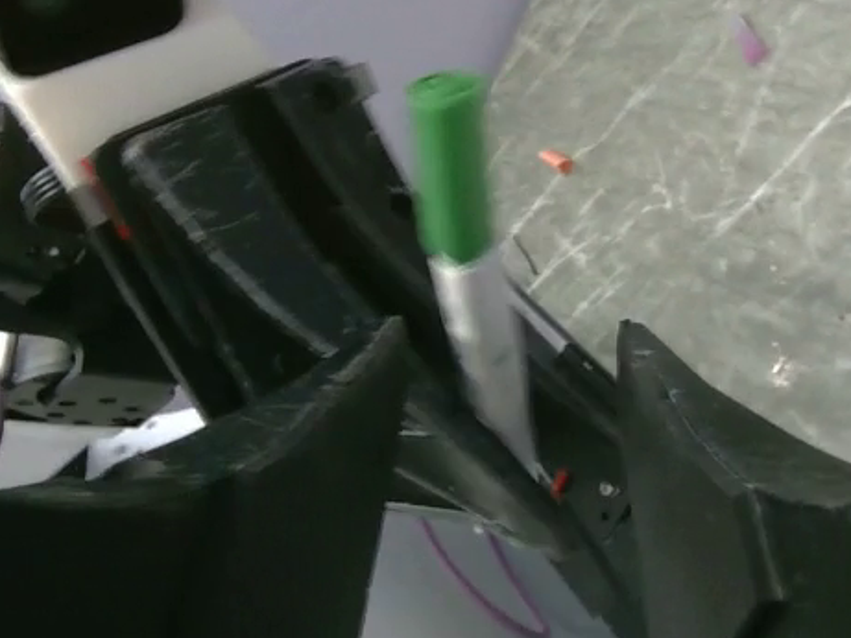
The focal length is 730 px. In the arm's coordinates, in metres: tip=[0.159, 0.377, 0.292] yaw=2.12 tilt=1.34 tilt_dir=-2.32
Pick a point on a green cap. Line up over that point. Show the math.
Green cap: at (443, 98)
Spot straight below the gripper: (508, 340)
Offset right in the picture ~ 0.034 m (measured in the arm's xy plane; from this camera angle, the point appears left of the landing spot)
Offset up in the picture ~ 0.025 m
Picture right, in the arm's axes = (cos(yaw), sin(yaw)) = (cos(2.12), sin(2.12)) = (-0.522, 0.853)
Picture up, in the arm's axes = (-sin(yaw), cos(yaw)) = (-0.853, -0.522)
Move = offset right * picture right + offset up * picture up = 0.034 * (-0.522, 0.853) + 0.025 * (-0.853, -0.522) = (-0.039, 0.016) m
New position = tip + move = (0.159, 0.377) + (-0.039, 0.016) = (0.120, 0.393) m
Distance to move = sqrt((-0.039)**2 + 0.016**2) = 0.042 m
Lined up to begin with (within 0.02 m)? 0.042 >= 0.02, so no
